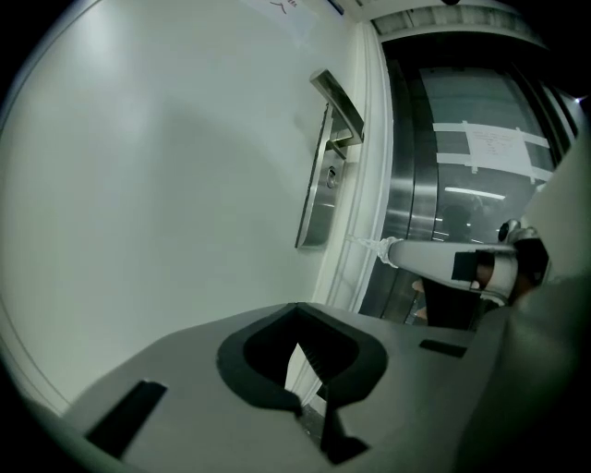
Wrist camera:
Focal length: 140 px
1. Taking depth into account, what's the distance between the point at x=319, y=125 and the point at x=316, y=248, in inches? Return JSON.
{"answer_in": 8.5}
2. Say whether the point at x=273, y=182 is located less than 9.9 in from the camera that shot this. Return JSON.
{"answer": true}
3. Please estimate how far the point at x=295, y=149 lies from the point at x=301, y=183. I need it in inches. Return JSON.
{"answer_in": 2.0}
